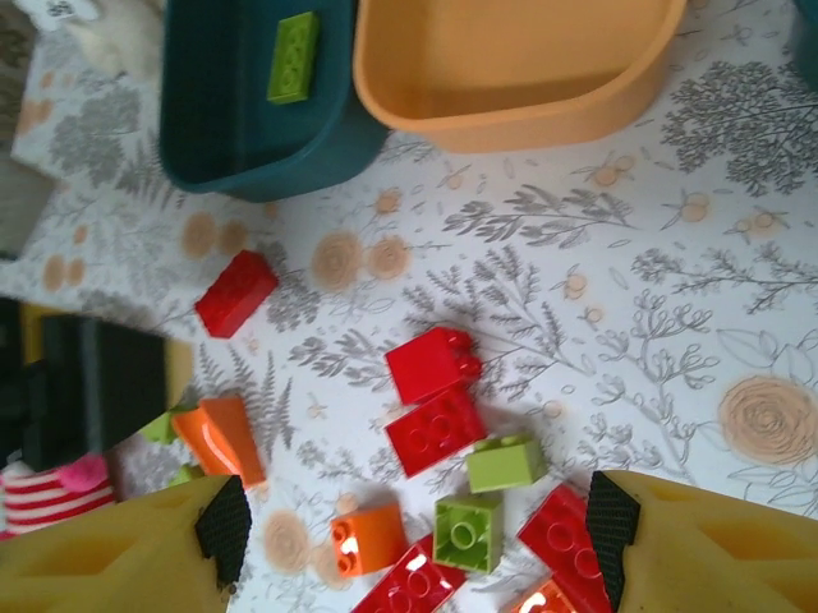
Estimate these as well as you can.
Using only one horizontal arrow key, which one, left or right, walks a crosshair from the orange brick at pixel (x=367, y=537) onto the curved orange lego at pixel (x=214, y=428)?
left
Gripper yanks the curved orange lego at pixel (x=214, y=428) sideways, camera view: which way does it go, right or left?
right
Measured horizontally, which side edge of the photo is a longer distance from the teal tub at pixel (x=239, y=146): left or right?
right
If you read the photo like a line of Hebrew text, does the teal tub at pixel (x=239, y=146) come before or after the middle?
after
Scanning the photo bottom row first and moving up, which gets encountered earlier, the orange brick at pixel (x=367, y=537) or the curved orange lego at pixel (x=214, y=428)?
the orange brick
